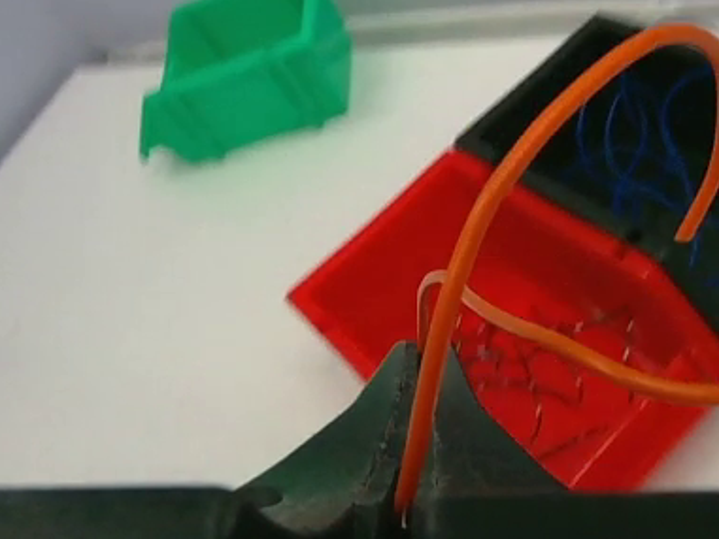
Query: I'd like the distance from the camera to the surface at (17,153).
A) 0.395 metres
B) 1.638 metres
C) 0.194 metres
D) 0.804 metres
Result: D) 0.804 metres
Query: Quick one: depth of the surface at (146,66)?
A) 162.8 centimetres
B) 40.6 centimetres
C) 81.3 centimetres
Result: C) 81.3 centimetres
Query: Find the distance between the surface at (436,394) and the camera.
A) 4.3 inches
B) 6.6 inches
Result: A) 4.3 inches
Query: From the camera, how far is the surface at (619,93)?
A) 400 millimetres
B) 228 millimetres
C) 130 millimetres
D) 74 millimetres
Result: A) 400 millimetres
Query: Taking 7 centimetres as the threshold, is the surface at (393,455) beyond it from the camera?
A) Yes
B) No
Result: A) Yes
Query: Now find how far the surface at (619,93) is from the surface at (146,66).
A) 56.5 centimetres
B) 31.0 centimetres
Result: A) 56.5 centimetres
